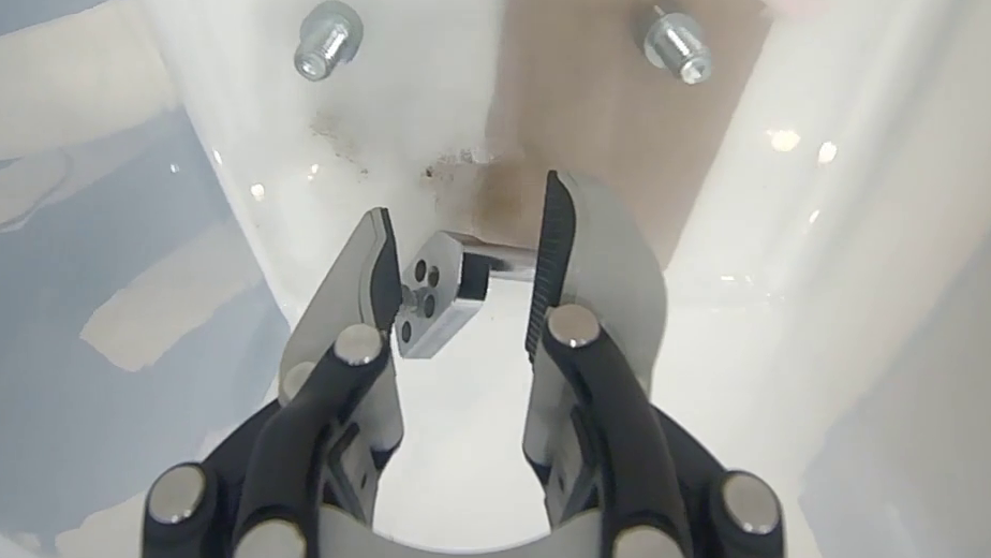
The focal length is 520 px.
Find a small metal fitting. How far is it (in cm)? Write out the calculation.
Pixel: (329, 34)
Edges: (297, 69), (354, 11)
Apparent span = √((354 - 297)² + (69 - 11)²) = 81 px
Physical span ≈ 1.8 cm
Depth = focal length × physical span / apparent span = 520 × 1.8 / 81 = 11.6 cm
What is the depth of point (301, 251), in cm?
15.8
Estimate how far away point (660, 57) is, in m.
0.12
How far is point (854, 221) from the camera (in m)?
0.15
